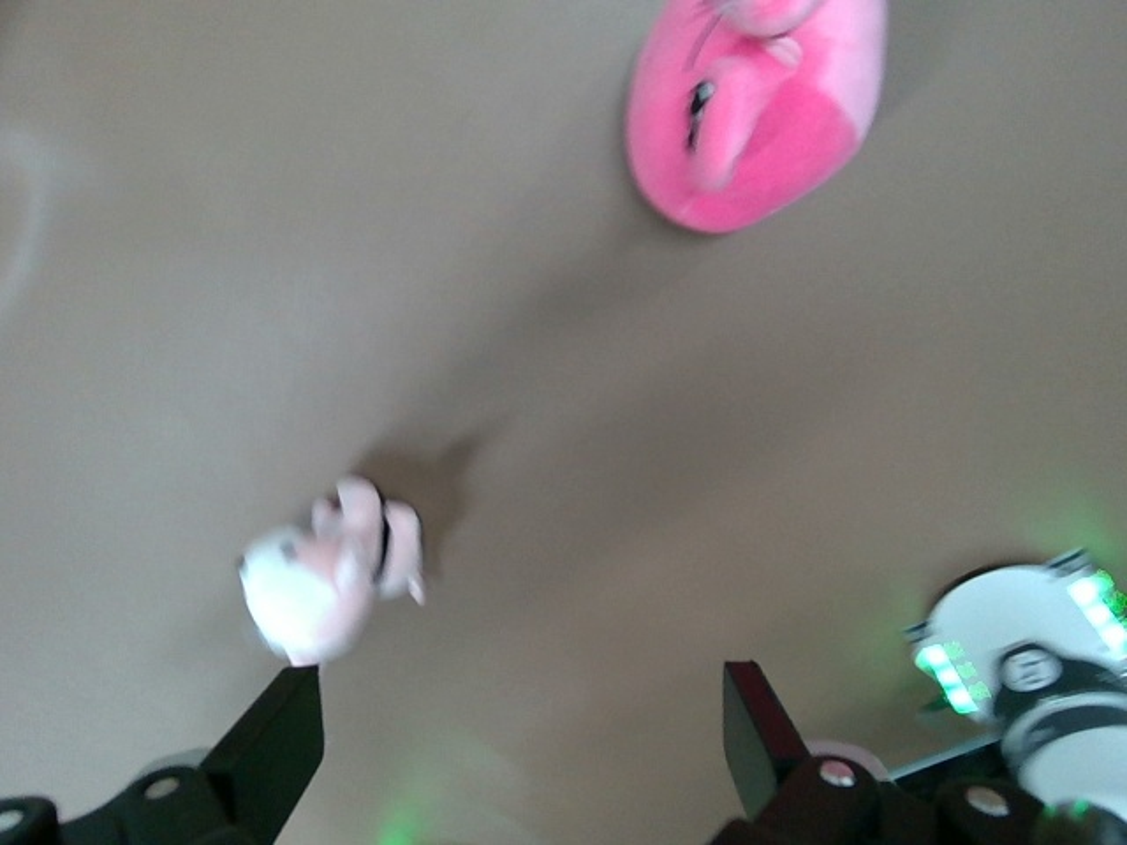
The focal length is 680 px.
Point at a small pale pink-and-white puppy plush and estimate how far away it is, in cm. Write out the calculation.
Location: (314, 581)
Edges: (255, 621), (417, 519)
Span in pixels = √((417 − 255)² + (621 − 519)²) = 191 px
Physical span ≈ 17.5 cm
Distance from the camera = focal length × physical span ÷ span in pixels = 680 × 17.5 ÷ 191 = 62.3 cm
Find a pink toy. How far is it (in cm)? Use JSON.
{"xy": [752, 92], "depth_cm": 35.2}
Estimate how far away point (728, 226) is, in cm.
46.9
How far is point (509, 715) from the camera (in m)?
0.84
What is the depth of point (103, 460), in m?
0.71
